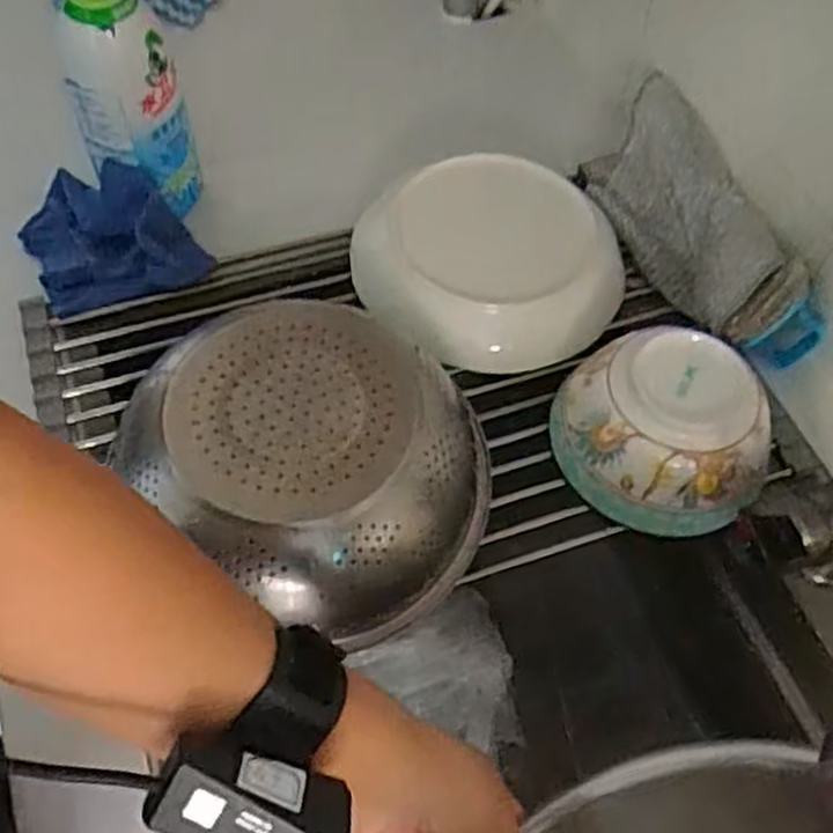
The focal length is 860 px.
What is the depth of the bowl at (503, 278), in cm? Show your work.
Edge pixels: (350, 268), (624, 268)
Physical size ≈ 19.7 cm
Apparent size = 624 − 350 = 274 px
Distance = focal length × physical size ÷ apparent size = 860 × 19.7 ÷ 274 = 61.8 cm
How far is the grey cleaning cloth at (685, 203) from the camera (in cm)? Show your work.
Edge pixels: (632, 104), (813, 350)
Physical size ≈ 22.3 cm
Apparent size = √((813 − 632)² + (350 − 104)²) = 305 px
Distance = focal length × physical size ÷ apparent size = 860 × 22.3 ÷ 305 = 62.9 cm
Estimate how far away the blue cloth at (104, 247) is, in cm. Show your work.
Edge pixels: (48, 303), (215, 261)
Physical size ≈ 12.3 cm
Apparent size = √((215 − 48)² + (303 − 261)²) = 172 px
Distance = focal length × physical size ÷ apparent size = 860 × 12.3 ÷ 172 = 61.5 cm
